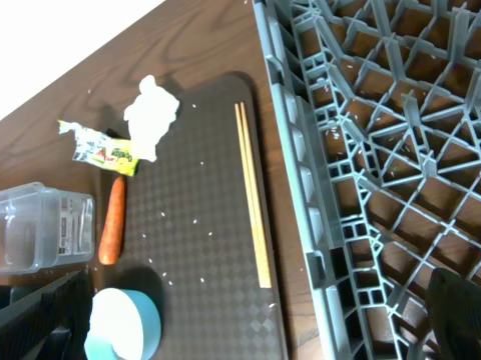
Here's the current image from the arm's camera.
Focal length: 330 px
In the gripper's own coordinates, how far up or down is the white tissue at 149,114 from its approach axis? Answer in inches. Move 2 inches down.
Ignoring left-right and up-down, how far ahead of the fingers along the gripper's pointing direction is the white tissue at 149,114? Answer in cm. That'd be 41 centimetres.
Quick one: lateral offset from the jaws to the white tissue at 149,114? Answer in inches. Best guess: 7 inches to the left.
